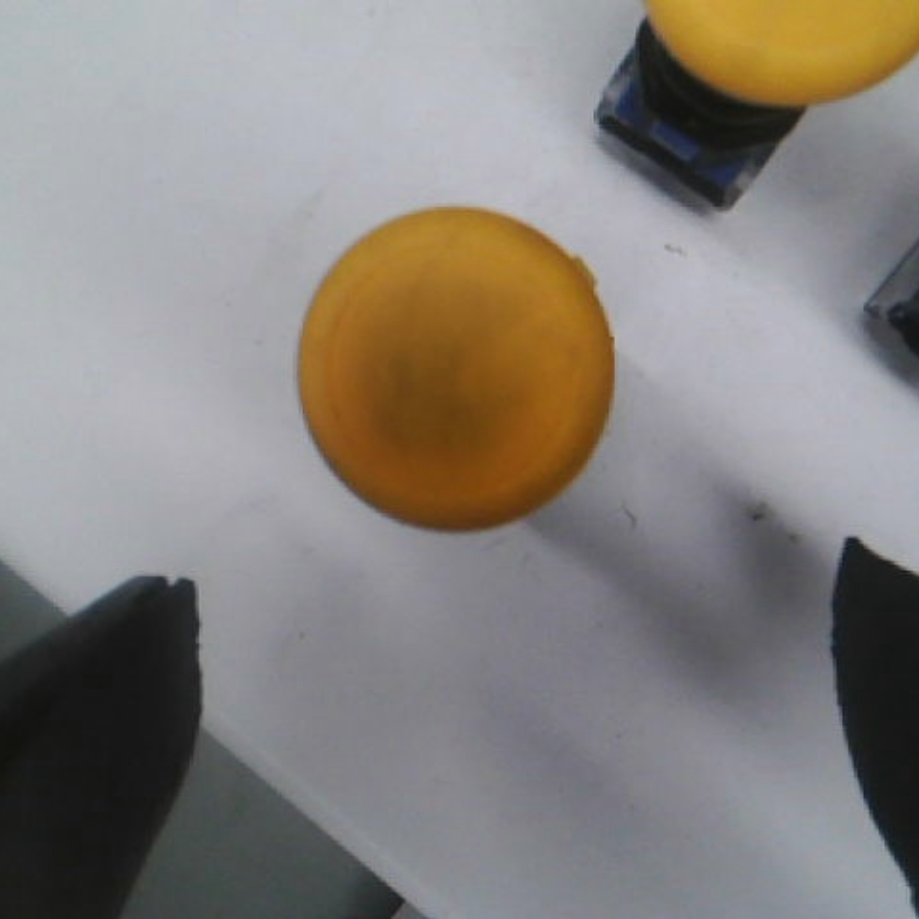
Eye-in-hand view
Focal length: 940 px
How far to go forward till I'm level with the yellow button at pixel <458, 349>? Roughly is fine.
1 cm
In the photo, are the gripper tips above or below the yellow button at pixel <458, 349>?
below
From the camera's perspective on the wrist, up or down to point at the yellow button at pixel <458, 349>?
up
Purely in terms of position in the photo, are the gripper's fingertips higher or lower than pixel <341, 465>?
lower
